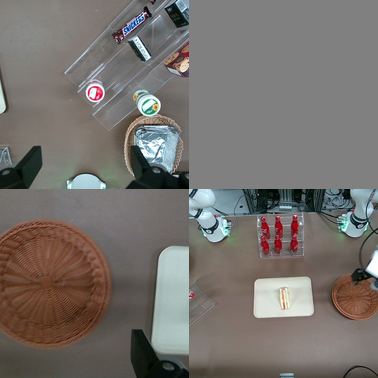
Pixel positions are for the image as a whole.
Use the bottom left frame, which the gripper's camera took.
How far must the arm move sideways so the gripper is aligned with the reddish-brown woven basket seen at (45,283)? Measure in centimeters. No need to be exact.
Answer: 8 centimeters left, roughly.
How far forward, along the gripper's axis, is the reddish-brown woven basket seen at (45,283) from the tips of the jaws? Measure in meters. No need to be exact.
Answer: 0.37 meters.
